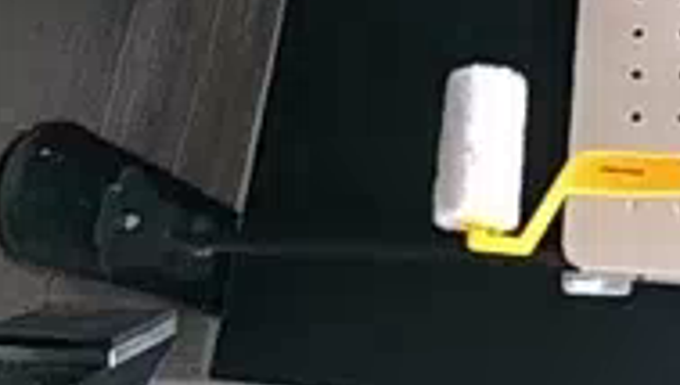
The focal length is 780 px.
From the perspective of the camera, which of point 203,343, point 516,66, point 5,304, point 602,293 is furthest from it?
point 203,343

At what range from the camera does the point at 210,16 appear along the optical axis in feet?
1.938

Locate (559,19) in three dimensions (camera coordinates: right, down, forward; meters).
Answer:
(0.163, -0.129, 0.560)

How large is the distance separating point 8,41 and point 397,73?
0.909 ft

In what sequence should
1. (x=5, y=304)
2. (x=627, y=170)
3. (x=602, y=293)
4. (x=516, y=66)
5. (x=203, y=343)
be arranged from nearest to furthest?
(x=627, y=170), (x=5, y=304), (x=602, y=293), (x=516, y=66), (x=203, y=343)

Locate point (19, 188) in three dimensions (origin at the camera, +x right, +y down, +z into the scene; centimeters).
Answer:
(-15.8, -0.4, 44.2)

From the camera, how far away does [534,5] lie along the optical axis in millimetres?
574

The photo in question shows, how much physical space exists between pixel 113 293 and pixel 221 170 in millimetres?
128

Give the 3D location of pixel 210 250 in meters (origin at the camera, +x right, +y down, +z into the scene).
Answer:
(-0.083, 0.037, 0.565)

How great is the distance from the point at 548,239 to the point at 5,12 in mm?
335

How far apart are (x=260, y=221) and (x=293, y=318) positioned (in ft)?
0.272

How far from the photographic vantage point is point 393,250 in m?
0.497

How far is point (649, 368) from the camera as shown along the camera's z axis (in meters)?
0.480

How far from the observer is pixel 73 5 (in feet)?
1.550

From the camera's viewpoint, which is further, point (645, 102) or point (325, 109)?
point (325, 109)

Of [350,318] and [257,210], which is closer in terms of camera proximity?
[350,318]

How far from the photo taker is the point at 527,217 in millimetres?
540

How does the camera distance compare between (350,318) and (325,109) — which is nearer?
(350,318)

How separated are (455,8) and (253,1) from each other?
0.161m

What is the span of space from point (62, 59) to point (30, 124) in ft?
0.137

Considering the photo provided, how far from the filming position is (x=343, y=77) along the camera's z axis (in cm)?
63.7

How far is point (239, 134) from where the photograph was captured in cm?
64.0

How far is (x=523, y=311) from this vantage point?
52.3cm
